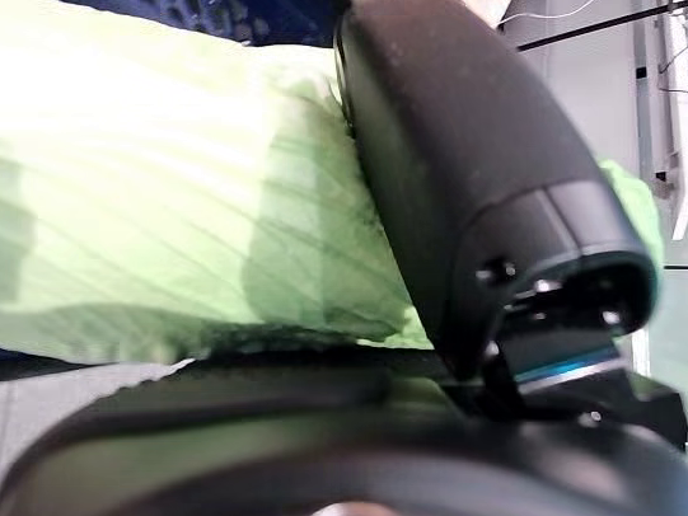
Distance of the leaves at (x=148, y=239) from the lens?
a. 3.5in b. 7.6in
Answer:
a
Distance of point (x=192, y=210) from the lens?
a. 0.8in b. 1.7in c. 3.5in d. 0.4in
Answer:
c
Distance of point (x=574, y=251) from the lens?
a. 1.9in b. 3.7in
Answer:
a
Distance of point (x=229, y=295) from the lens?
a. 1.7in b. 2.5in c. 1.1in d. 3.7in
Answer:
d
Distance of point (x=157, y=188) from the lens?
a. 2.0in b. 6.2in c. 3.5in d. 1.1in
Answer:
c
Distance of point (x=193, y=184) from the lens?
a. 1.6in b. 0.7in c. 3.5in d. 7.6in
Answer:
c
